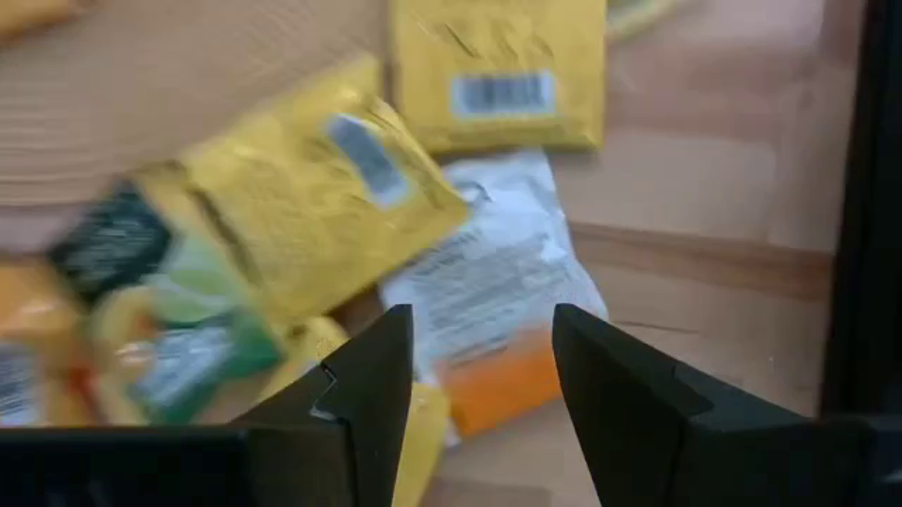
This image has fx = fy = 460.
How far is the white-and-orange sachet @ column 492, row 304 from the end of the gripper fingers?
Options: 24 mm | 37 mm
37 mm
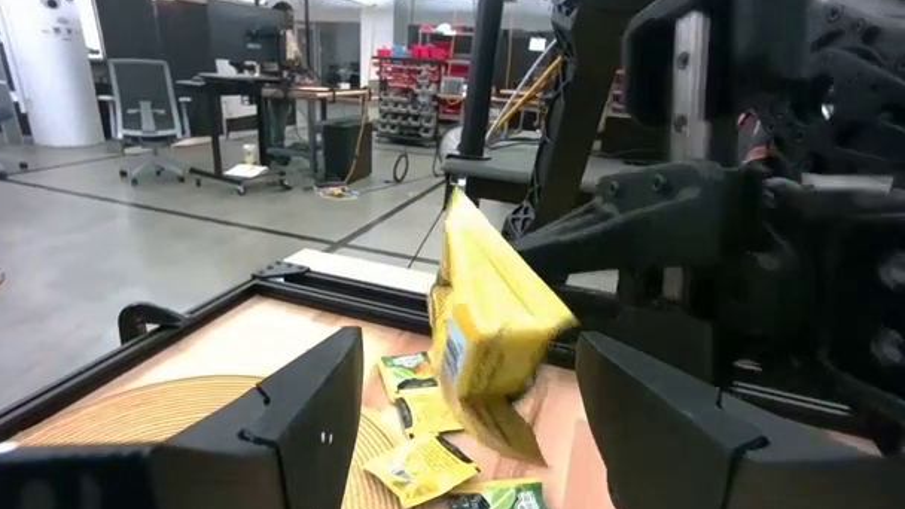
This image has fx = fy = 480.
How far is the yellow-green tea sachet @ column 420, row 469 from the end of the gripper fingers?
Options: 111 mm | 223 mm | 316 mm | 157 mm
316 mm
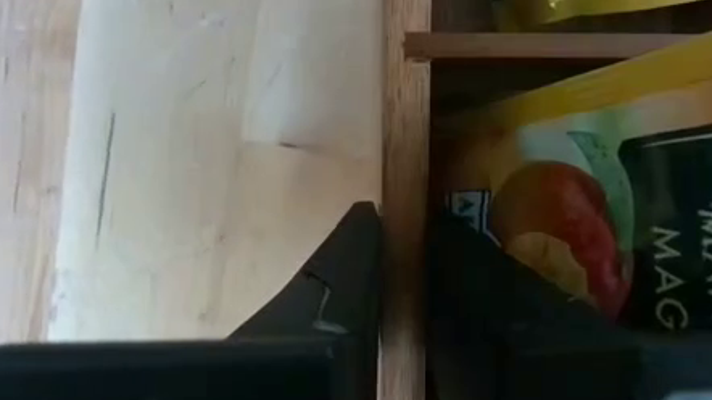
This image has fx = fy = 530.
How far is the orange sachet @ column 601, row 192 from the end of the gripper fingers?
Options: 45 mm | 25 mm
45 mm
